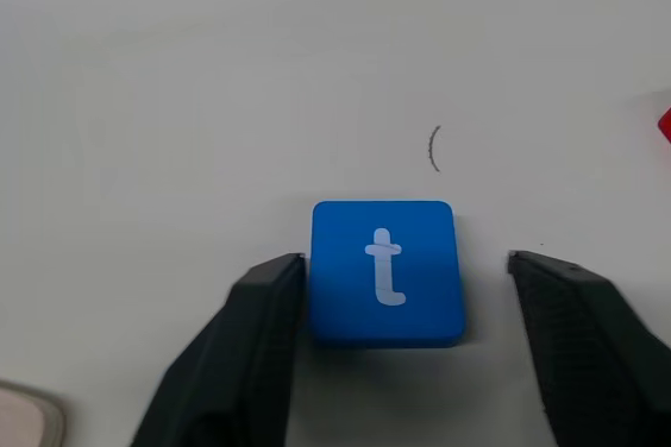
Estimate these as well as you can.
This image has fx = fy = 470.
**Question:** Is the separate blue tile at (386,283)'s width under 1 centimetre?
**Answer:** Nope.

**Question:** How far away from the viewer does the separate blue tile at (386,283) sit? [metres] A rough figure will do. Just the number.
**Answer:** 0.10

